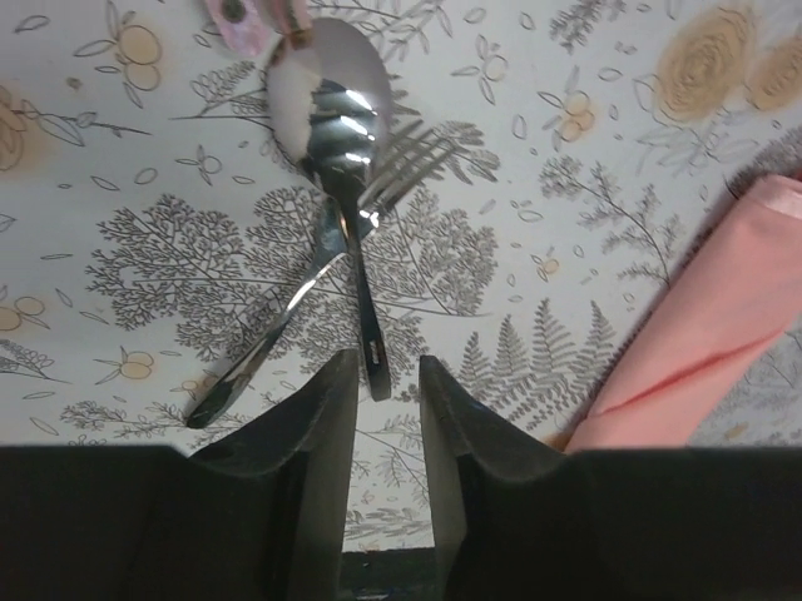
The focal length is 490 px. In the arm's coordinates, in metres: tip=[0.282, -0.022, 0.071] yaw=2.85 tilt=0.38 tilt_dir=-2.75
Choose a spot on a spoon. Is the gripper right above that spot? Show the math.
Spoon: pixel (330, 97)
Going straight down, the gripper lands at: (345, 267)
Gap right in the image ≈ -0.003 m
Gap up in the image ≈ 0.066 m
Image right, in the arm's axes = (cos(yaw), sin(yaw)) = (cos(2.85), sin(2.85)) = (-0.958, 0.287)
Image up, in the arm's axes = (-sin(yaw), cos(yaw)) = (-0.287, -0.958)
Move = gap right × image right + gap up × image up = -0.003 × (-0.958, 0.287) + 0.066 × (-0.287, -0.958) = (-0.016, -0.064) m
New position = tip + move = (0.282, -0.022) + (-0.016, -0.064) = (0.266, -0.086) m
Length of the move = √((-0.016)² + (-0.064)²) = 0.066 m
Lined up (within 0.02 m)? 0.066 ≥ 0.02, so no
